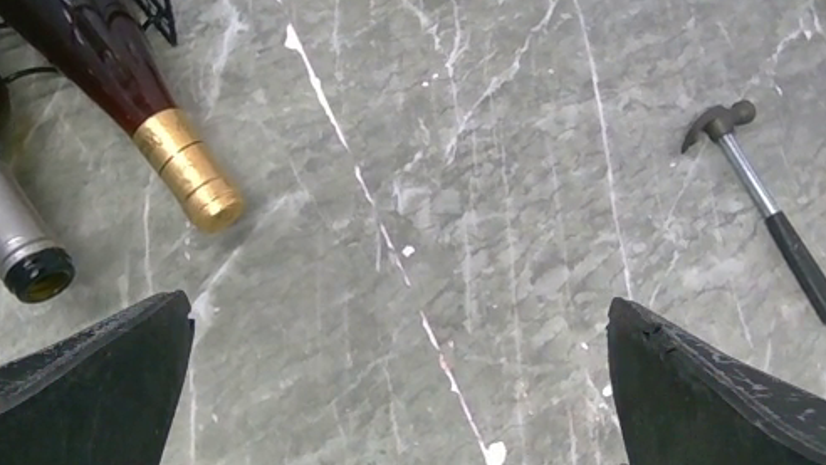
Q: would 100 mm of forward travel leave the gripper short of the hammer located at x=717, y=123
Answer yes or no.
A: yes
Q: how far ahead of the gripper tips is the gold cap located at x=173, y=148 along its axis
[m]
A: Something like 0.181 m.
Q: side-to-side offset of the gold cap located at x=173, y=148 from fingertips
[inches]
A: 4.9 in left, more or less.
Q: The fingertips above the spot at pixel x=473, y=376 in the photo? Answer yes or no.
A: Yes.
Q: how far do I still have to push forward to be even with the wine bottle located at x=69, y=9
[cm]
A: 24.6 cm or so.
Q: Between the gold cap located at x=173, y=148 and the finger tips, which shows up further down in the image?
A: The finger tips are further down in the image.
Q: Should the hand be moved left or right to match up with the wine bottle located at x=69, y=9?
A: Easy: left.
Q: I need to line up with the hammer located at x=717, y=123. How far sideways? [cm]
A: 20.8 cm right to line up with the hammer located at x=717, y=123.
